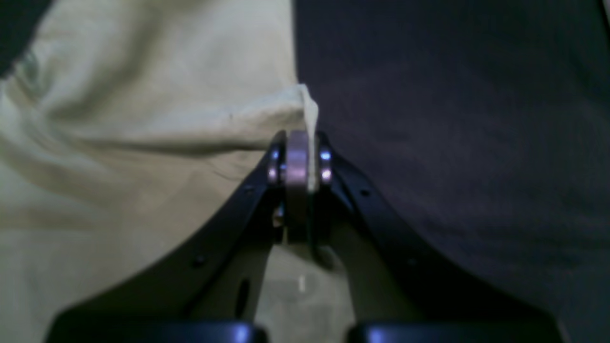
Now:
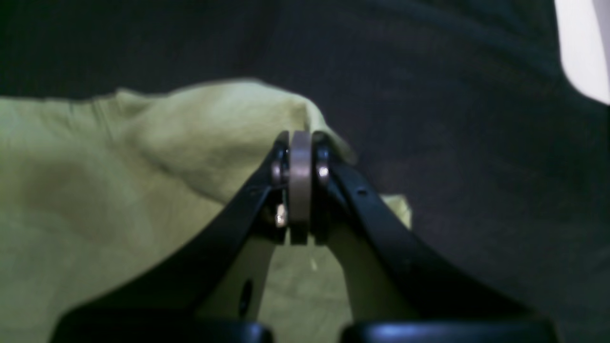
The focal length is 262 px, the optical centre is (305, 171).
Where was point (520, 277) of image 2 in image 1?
[529, 175]
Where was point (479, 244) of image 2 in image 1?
[477, 146]
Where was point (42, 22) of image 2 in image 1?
out of view
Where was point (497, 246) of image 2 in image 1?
[499, 145]
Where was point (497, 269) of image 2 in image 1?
[502, 171]
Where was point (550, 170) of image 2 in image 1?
[555, 45]
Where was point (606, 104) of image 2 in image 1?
out of view
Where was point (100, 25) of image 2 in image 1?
out of view
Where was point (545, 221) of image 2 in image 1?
[554, 107]
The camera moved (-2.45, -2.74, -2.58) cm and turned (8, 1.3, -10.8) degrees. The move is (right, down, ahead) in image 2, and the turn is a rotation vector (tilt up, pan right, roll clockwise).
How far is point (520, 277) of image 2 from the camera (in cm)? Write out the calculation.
Same point in image 1: (529, 175)
Lens distortion: small
Without the rotation = (529, 175) rotated by (-8, -1.3, 10.8) degrees = (516, 253)
Disparity in y = 253 − 277 = -24 px
Pixels from centre = 253 − 171 = 82 px
Depth = (focal length × move down − pixels from centre × move ahead) ÷ disparity = (262 × (-2.74) − 82 × (-2.58)) ÷ (-24) = (-717.88 − (-211.56)) ÷ (-24) = -506.32 ÷ (-24) = 21.1 cm
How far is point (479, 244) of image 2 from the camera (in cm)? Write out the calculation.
Same point in image 1: (477, 146)
Lens distortion: small
Without the rotation = (477, 146) rotated by (-8, -1.3, 10.8) degrees = (468, 214)
Disparity in y = 214 − 244 = -30 px
Pixels from centre = 214 − 171 = 43 px
Depth = (focal length × move down − pixels from centre × move ahead) ÷ disparity = (262 × (-2.74) − 43 × (-2.58)) ÷ (-30) = (-717.88 − (-110.94)) ÷ (-30) = -606.94 ÷ (-30) = 20.2 cm
